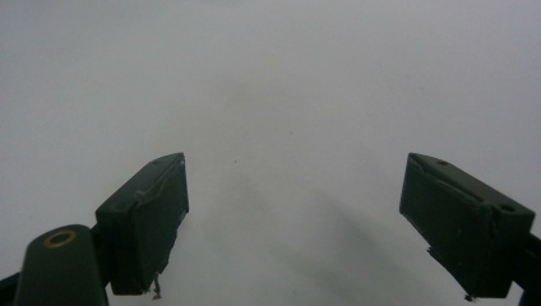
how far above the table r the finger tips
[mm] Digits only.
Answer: 18
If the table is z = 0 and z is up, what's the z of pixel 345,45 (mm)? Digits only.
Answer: 0
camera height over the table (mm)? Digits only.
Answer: 117
